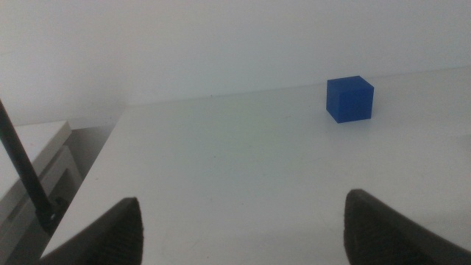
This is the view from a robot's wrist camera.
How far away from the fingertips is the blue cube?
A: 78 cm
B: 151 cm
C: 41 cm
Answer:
C
